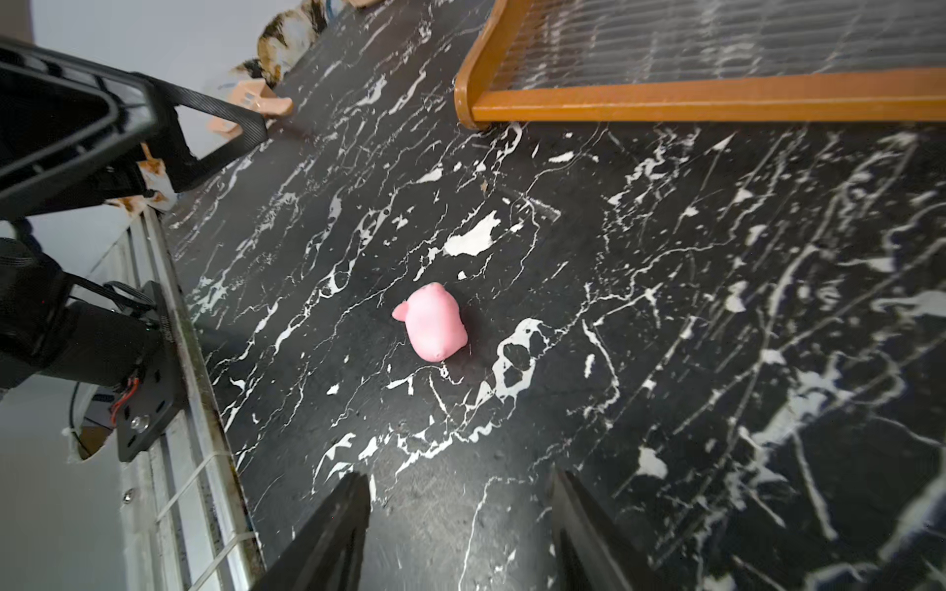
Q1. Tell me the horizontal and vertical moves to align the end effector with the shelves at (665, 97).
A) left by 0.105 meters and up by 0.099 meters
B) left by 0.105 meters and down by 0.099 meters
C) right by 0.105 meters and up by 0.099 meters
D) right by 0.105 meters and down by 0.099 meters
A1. C) right by 0.105 meters and up by 0.099 meters

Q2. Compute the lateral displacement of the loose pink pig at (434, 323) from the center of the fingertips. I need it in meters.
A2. left by 0.015 meters

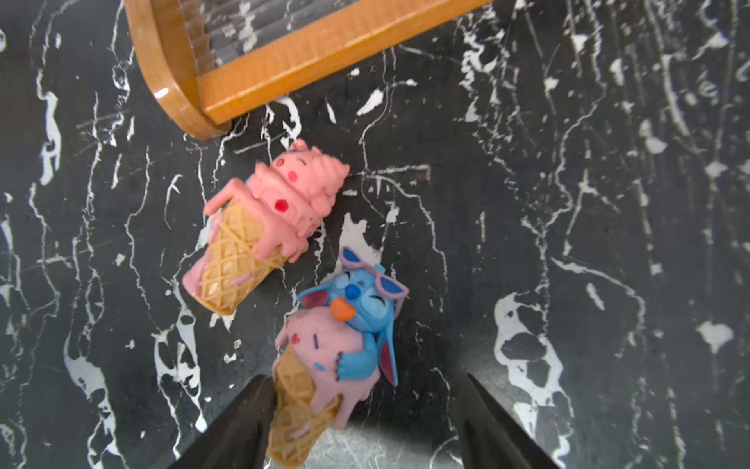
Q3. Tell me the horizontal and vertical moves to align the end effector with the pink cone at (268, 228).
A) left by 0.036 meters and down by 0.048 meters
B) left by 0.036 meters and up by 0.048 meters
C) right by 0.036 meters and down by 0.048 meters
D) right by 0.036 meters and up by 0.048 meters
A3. B) left by 0.036 meters and up by 0.048 meters

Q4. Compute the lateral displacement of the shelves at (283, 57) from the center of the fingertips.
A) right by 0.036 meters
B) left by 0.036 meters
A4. B) left by 0.036 meters

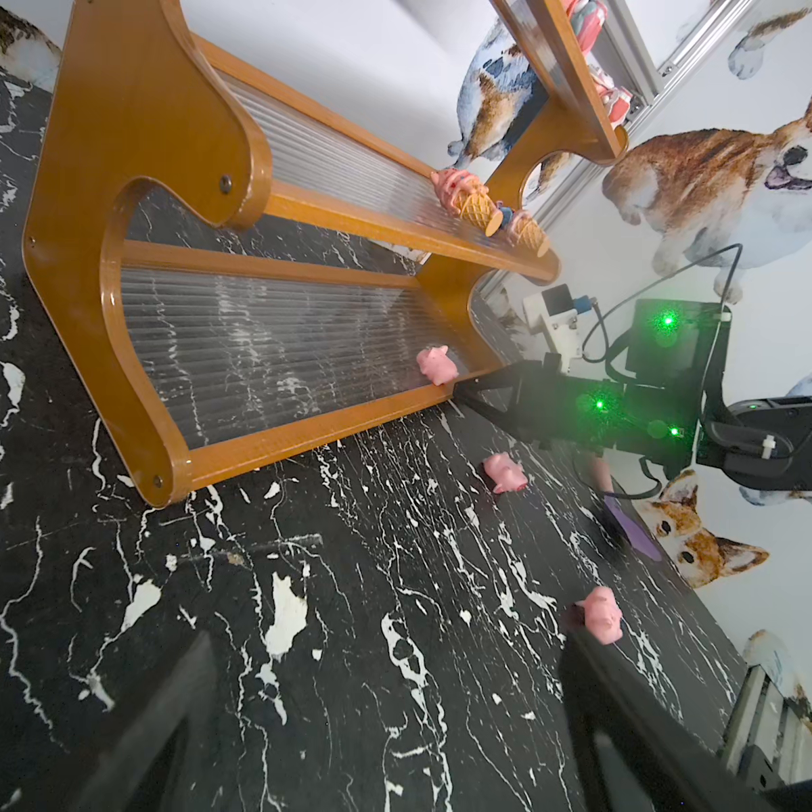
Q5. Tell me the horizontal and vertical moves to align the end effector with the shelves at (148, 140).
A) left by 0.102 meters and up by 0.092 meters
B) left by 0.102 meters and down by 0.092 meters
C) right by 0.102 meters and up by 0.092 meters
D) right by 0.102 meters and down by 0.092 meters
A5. A) left by 0.102 meters and up by 0.092 meters

